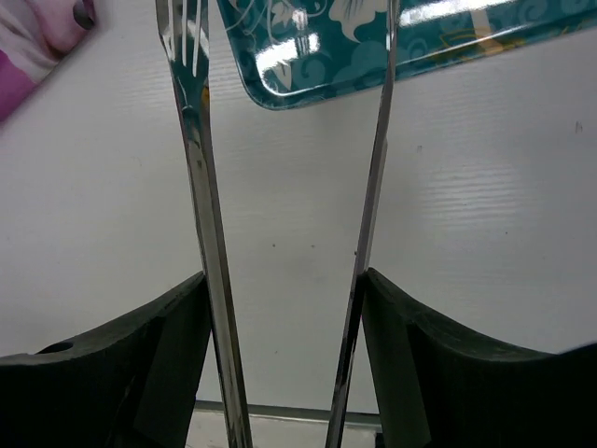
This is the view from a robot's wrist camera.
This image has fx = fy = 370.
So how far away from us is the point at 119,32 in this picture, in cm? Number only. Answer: 25.4
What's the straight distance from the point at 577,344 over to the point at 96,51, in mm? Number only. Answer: 412
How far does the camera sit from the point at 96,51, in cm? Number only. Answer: 26.2
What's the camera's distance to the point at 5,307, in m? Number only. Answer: 0.386
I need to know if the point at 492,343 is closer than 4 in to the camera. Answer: Yes
